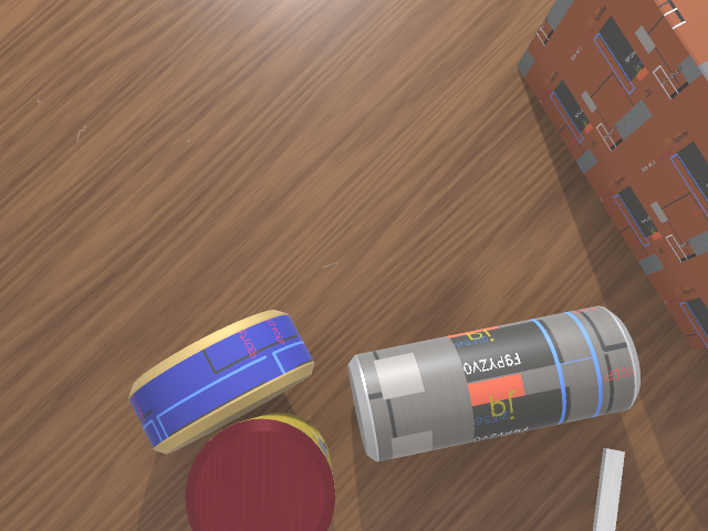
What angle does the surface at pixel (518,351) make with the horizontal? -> approx. 27°
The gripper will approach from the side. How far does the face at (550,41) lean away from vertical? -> approx. 0°
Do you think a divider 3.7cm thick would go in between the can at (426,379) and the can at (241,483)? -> no
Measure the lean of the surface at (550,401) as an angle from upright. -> approx. 59°
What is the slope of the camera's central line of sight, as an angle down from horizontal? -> approx. 79°
